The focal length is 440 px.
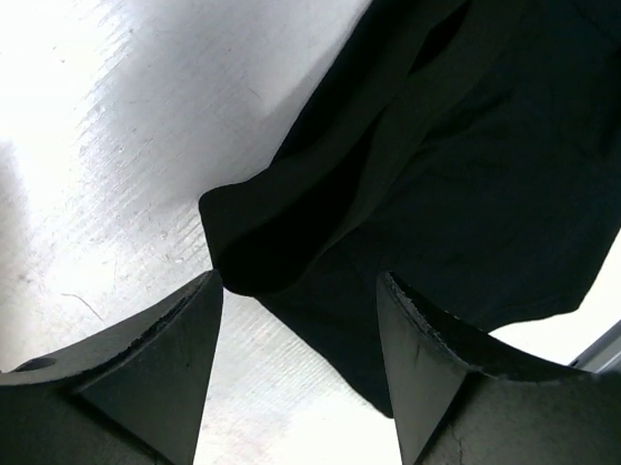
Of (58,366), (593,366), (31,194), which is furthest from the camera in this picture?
(593,366)

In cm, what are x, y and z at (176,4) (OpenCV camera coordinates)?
(-4.7, -8.0, 15.2)

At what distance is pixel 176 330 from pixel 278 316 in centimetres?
12.3

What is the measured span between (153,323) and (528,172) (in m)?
0.20

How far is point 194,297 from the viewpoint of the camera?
0.12 m

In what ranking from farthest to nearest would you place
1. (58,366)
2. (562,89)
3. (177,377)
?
(562,89)
(177,377)
(58,366)

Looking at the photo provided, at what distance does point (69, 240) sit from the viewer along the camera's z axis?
175mm

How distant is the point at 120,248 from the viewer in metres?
0.18

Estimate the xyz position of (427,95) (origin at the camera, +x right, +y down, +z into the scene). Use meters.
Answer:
(0.051, -0.060, 0.189)

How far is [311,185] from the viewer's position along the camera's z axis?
0.624 feet

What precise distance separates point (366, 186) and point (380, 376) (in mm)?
128

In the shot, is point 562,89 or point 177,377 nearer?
point 177,377

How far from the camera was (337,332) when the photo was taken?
0.780ft

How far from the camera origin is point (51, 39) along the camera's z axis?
0.14m

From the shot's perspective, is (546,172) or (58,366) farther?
(546,172)

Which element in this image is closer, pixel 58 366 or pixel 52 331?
pixel 58 366

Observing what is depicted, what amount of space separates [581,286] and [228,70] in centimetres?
26.2

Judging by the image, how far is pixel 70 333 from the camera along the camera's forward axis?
0.19m

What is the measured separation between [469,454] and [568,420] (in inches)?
0.96

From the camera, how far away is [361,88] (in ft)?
0.60

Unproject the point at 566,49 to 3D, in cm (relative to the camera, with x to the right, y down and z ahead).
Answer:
(12.2, -8.8, 20.5)

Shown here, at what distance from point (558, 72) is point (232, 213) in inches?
6.70

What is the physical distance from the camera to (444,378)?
7.3cm
